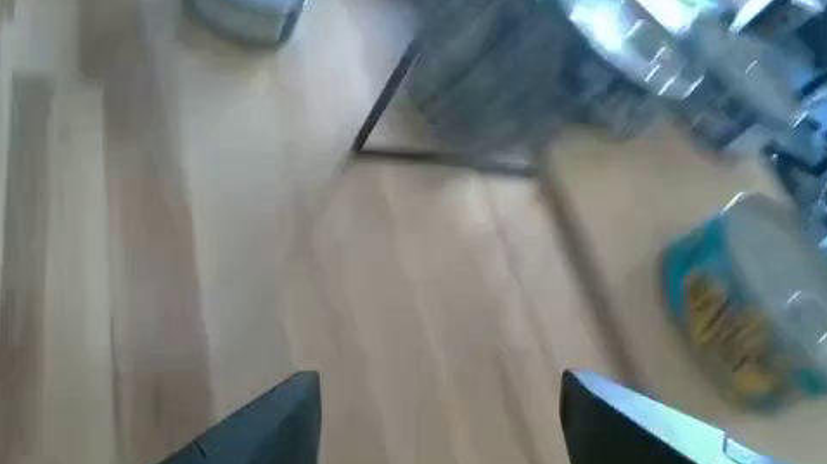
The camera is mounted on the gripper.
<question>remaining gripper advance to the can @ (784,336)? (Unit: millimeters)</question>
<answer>Roughly 82 millimeters ahead of the tips.</answer>
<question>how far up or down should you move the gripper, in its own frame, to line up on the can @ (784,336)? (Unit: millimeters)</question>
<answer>Go 26 millimeters down.</answer>
